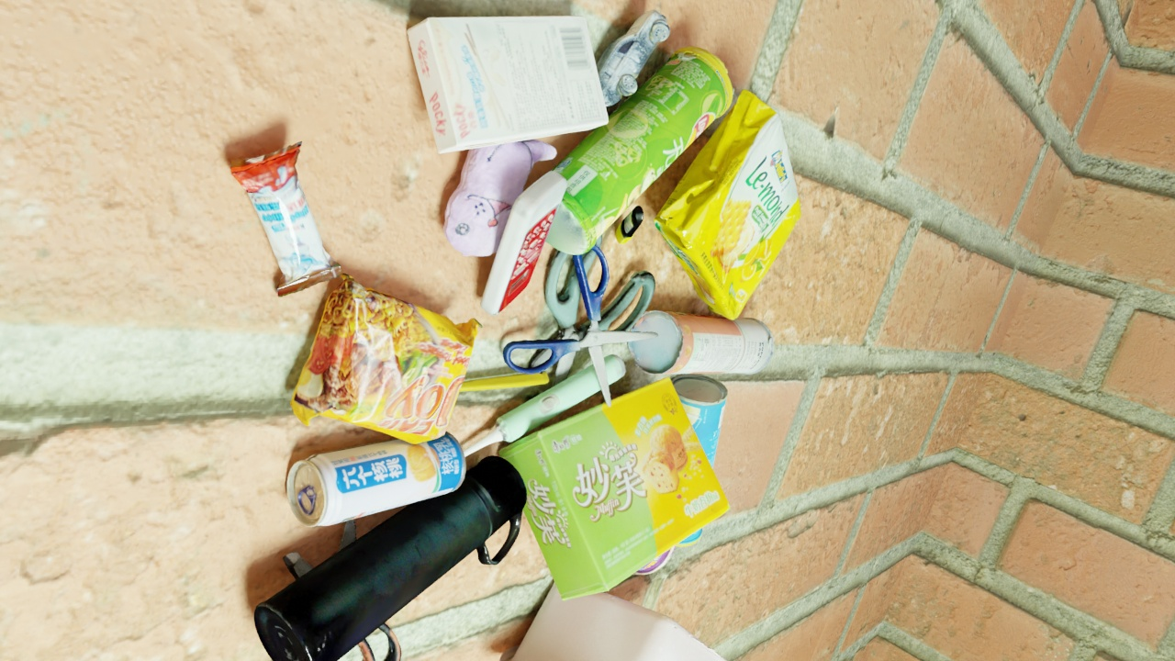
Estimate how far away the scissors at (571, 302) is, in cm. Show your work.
Edge pixels: (598, 256), (527, 363)
Real size parallel to the image plane ≈ 12.5 cm
Size in pixels = √((598 - 527)² + (363 - 256)²) = 128 px
Focal length ≈ 840 px
Distance from the camera = focal length · real size / size in pixels = 840 · 12.5 / 128 = 82.0 cm
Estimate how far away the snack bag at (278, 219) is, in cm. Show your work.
Edge pixels: (264, 154), (307, 288)
Real size parallel to the image plane ≈ 8.9 cm
Size in pixels = √((307 - 264)² + (288 - 154)²) = 141 px
Distance from the camera = focal length · real size / size in pixels = 840 · 8.9 / 141 = 53.0 cm
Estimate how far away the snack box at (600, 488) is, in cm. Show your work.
Edge pixels: (530, 529), (704, 452)
Real size parallel to the image plane ≈ 19.1 cm
Size in pixels = √((704 - 530)² + (529 - 452)²) = 190 px
Distance from the camera = focal length · real size / size in pixels = 840 · 19.1 / 190 = 84.4 cm
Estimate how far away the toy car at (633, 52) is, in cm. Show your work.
Edge pixels: (659, 12), (605, 104)
Real size parallel to the image plane ≈ 9.0 cm
Size in pixels = √((659 - 605)² + (104 - 12)²) = 107 px
Distance from the camera = focal length · real size / size in pixels = 840 · 9.0 / 107 = 70.7 cm
